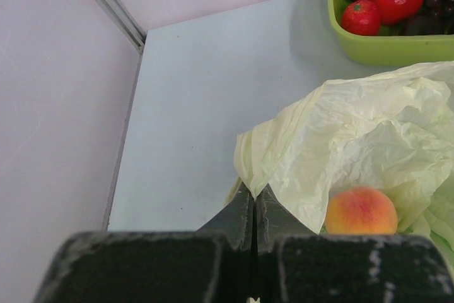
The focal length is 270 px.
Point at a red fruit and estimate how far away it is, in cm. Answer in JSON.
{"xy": [360, 18], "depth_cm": 42.8}
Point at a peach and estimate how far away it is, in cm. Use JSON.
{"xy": [360, 211], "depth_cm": 28.9}
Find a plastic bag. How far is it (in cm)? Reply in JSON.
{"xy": [412, 130], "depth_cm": 30.2}
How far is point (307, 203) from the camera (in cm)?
16.8
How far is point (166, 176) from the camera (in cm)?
46.0
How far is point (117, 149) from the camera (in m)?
0.553
